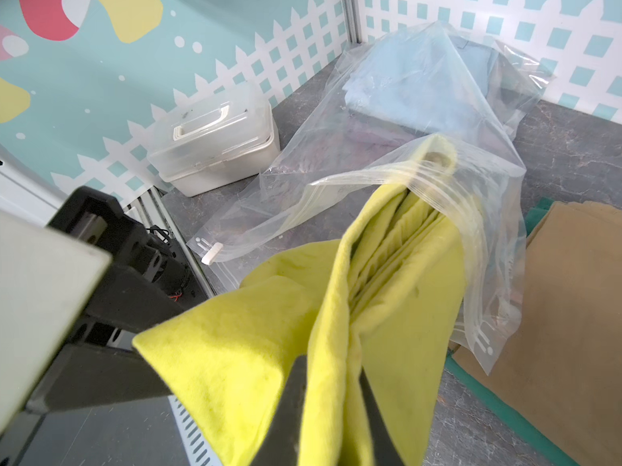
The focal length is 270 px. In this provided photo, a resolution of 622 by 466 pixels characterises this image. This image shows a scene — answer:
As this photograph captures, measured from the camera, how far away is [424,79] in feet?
1.64

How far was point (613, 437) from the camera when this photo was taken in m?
0.24

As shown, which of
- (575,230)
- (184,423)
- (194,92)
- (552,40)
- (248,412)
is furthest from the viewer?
(194,92)

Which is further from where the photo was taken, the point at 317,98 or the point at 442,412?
the point at 317,98

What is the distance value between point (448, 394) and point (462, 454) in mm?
57

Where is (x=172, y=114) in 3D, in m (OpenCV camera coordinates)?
(-0.318, -0.256, 0.631)

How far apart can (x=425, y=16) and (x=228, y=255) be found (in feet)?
2.29

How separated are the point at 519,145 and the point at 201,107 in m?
0.65

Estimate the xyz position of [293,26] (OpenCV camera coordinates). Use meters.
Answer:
(-0.046, -0.521, 0.714)

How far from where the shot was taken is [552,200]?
0.40 meters

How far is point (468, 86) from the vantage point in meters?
0.47

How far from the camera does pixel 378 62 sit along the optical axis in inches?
21.00

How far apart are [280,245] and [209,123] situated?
0.903 ft

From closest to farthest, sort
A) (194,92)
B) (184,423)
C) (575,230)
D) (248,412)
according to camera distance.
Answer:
(248,412) < (575,230) < (184,423) < (194,92)

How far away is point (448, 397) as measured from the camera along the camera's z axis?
0.34 metres

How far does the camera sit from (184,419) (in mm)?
415

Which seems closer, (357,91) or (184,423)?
(184,423)

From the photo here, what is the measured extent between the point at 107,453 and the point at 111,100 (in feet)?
1.96

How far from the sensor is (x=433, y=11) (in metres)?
0.60

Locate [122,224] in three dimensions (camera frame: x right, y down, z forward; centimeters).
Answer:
(-9.1, -0.4, 13.6)

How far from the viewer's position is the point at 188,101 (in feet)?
2.18

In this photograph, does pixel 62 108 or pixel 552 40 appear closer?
pixel 552 40

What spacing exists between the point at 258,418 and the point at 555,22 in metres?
0.71
